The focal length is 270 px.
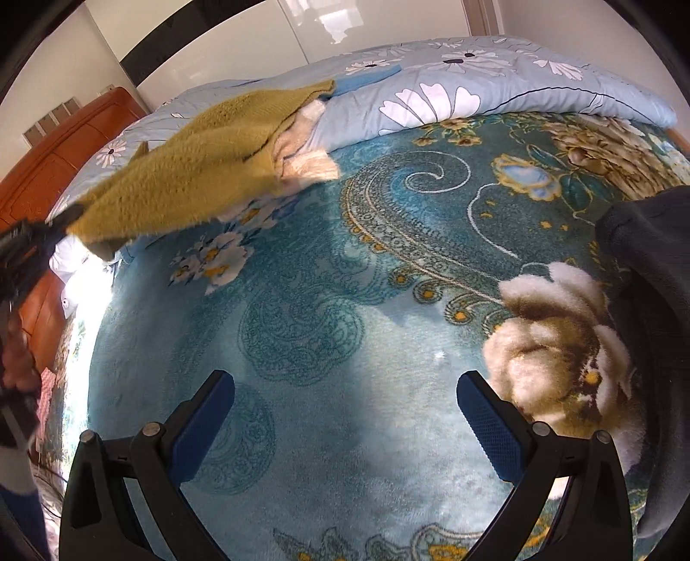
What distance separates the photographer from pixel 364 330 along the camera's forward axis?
0.614 feet

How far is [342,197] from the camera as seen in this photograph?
0.28 metres

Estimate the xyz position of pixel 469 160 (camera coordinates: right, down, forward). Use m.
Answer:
(0.141, -0.154, 0.246)

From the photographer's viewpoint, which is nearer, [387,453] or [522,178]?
[387,453]

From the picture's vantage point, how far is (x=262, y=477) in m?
0.15

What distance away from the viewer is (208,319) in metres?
0.26

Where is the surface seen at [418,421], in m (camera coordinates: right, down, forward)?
(0.044, 0.074, 0.141)

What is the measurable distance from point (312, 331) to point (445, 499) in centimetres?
15.2

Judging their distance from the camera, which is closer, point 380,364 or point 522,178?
point 380,364

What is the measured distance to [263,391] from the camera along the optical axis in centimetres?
18.9

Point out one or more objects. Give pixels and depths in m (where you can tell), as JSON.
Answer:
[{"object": "sweater", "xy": [194, 168]}, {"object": "blanket", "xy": [328, 328], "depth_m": 0.199}, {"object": "dark garment", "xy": [647, 281]}]

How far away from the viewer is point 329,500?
0.425ft

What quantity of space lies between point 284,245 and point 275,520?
25.1cm

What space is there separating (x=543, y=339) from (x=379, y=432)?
4.80 inches

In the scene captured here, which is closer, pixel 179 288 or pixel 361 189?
pixel 361 189

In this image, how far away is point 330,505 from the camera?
128 mm

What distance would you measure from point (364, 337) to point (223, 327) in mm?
144

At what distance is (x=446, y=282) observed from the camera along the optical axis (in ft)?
0.60
